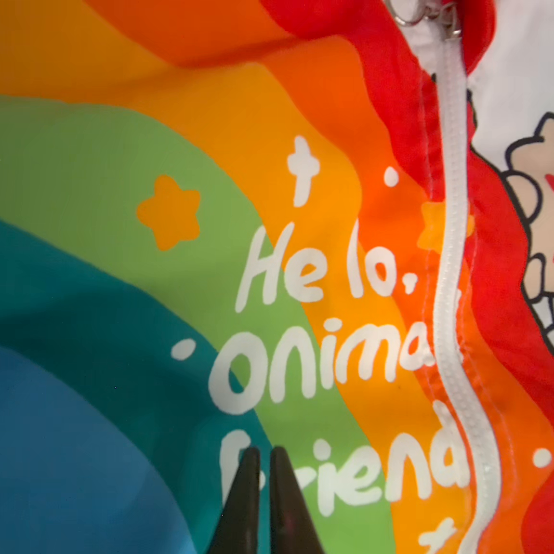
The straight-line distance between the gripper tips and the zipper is 10cm.
